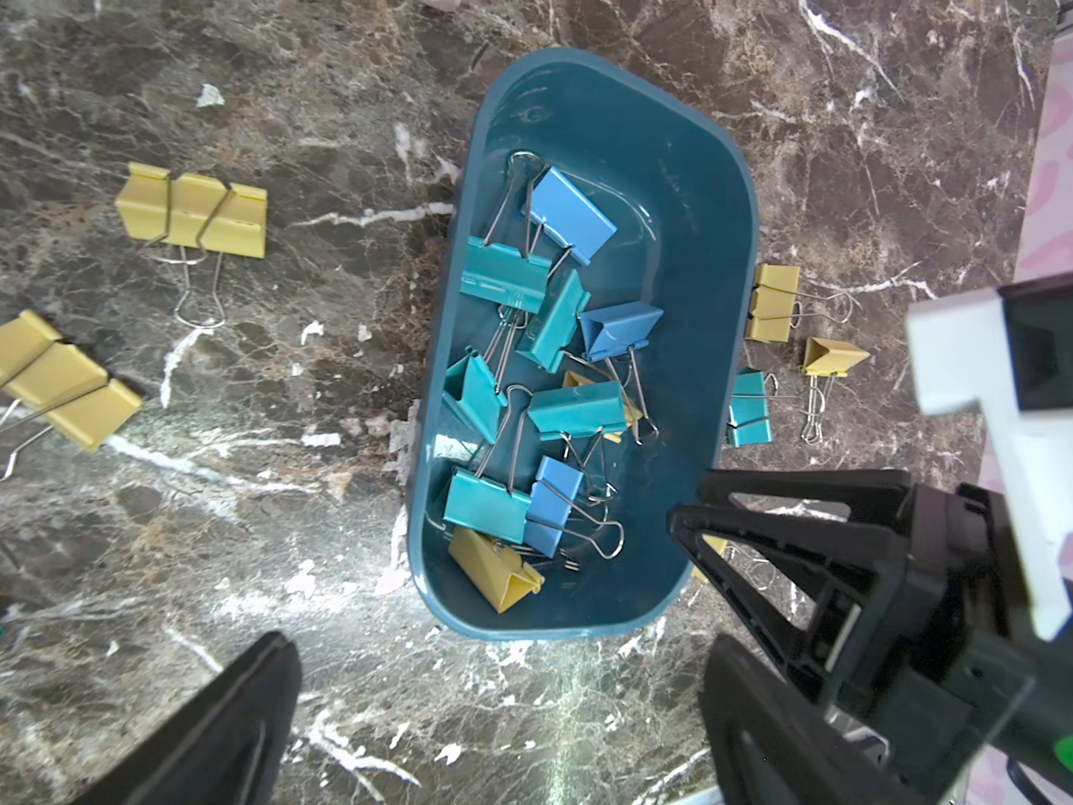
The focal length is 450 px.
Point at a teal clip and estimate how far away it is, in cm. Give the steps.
Position in the image: (572, 412)
Endpoints: (531, 418), (623, 405)
Span in the image = sqrt((623 - 531)^2 + (418 - 405)^2) = 93 px
Physical span: about 5.1 cm
Distance from the camera = focal length * physical span / span in the image = 450 * 5.1 / 93 = 24.7 cm
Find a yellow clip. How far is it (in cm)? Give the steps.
Position in the image: (495, 568)
Endpoints: (455, 529), (523, 597)
Span in the image = sqrt((523 - 455)^2 + (597 - 529)^2) = 96 px
Physical span: about 4.9 cm
Distance from the camera = focal length * physical span / span in the image = 450 * 4.9 / 96 = 23.0 cm
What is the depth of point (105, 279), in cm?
18.8
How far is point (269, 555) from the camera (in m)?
0.22
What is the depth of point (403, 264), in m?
0.23
